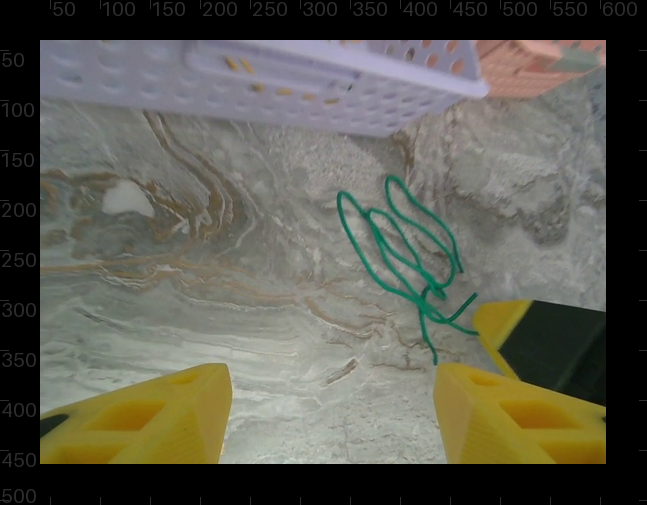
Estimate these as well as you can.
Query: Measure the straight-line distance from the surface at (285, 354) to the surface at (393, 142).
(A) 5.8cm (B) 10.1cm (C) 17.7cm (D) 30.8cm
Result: C
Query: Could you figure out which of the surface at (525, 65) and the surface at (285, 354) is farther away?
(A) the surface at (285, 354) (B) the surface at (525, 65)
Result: B
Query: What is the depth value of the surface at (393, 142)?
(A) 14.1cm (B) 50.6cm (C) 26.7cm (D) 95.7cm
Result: C
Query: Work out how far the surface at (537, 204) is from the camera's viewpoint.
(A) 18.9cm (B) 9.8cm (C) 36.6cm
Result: C
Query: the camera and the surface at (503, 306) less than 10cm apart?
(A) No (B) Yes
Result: A
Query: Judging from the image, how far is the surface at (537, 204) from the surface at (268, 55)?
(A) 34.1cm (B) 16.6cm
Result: A
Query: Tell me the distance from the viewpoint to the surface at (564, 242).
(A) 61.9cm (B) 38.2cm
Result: B
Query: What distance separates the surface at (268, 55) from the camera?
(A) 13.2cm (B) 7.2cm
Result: A
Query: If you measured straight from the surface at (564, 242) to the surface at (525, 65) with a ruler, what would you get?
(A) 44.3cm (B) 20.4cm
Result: B
